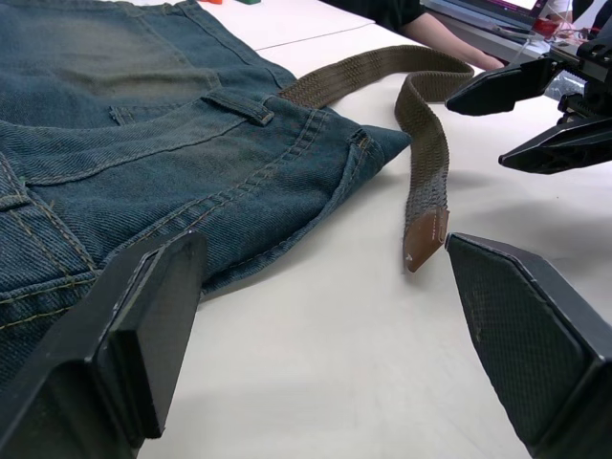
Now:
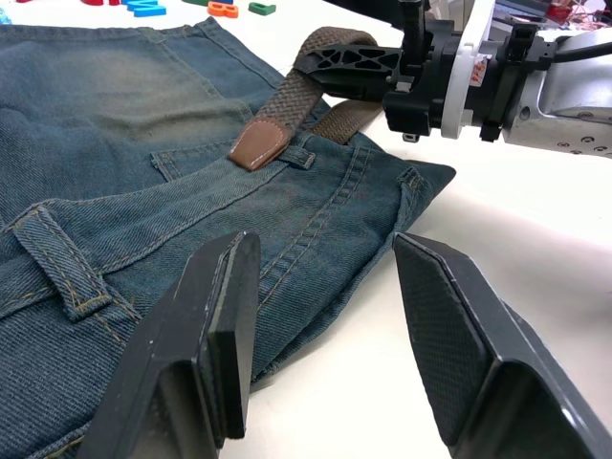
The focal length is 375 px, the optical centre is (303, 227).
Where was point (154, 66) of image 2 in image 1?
[129, 36]
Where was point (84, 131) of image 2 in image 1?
[43, 79]
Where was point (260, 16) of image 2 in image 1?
[244, 5]
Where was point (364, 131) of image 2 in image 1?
[331, 107]
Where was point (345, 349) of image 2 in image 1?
[276, 284]
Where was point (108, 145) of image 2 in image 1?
[66, 93]
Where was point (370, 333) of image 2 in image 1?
[305, 272]
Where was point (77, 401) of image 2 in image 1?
out of view
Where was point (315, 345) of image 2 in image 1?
[245, 278]
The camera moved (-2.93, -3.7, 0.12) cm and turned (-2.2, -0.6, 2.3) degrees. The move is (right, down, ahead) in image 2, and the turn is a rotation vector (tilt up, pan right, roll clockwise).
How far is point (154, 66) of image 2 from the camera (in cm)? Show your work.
Same point in image 1: (129, 36)
Lens distortion: small
Without the rotation = (129, 36) rotated by (2.2, 0.6, -2.3) degrees = (122, 26)
Parallax in y = 26 - 66 = -40 px
Pixels from centre = 26 - 227 = -201 px
Depth = (focal length · move down - pixels from centre · move ahead) / parallax = (375 · (-3.7) - (-201) · 0.12) / (-40) = (-1387.5 - (-24.12)) / (-40) = -1363.38 / (-40) = 34.1 cm
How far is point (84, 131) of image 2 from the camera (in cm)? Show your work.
Same point in image 1: (43, 79)
Lens distortion: small
Without the rotation = (43, 79) rotated by (2.2, 0.6, -2.3) degrees = (39, 74)
Parallax in y = 74 - 131 = -57 px
Pixels from centre = 74 - 227 = -153 px
Depth = (focal length · move down - pixels from centre · move ahead) / parallax = (375 · (-3.7) - (-153) · 0.12) / (-57) = (-1387.5 - (-18.36)) / (-57) = -1369.14 / (-57) = 24.0 cm
